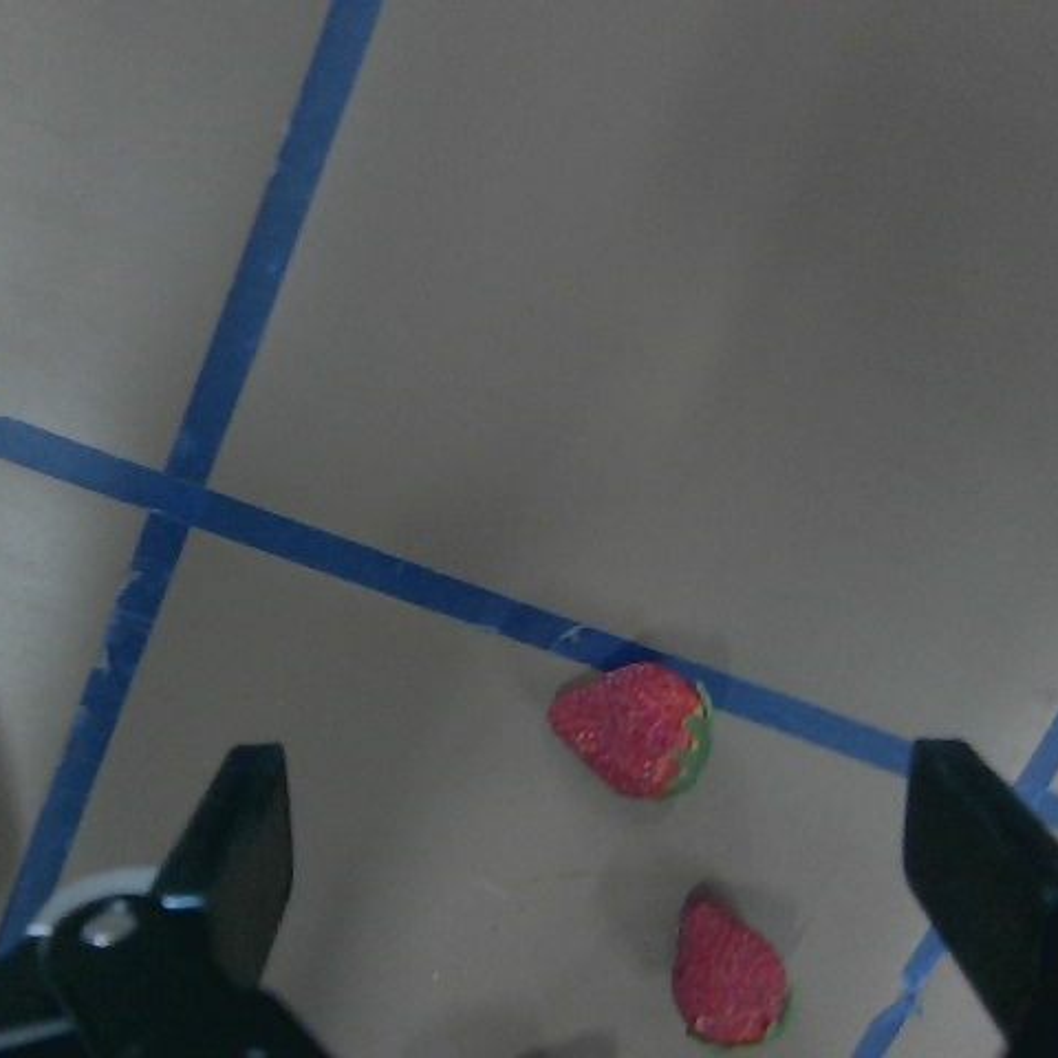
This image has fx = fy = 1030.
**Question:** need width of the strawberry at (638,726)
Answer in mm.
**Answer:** About 32 mm.

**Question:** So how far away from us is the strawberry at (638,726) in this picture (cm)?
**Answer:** About 24 cm.

